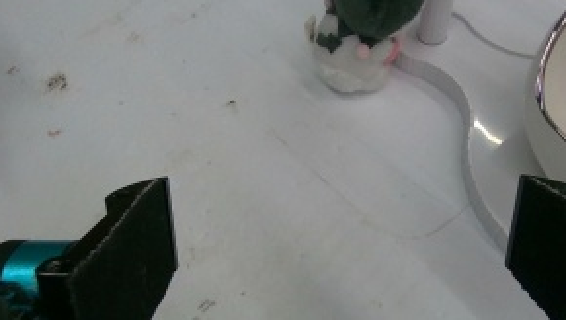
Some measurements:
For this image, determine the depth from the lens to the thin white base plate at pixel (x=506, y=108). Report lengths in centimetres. About 25.5 cm
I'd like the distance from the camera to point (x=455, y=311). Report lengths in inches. About 8.1 in
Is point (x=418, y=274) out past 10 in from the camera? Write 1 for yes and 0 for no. 0
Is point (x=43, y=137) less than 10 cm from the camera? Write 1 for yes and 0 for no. 0
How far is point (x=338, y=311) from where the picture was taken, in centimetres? About 21.6 cm
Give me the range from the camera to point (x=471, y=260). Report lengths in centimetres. About 22.0 cm
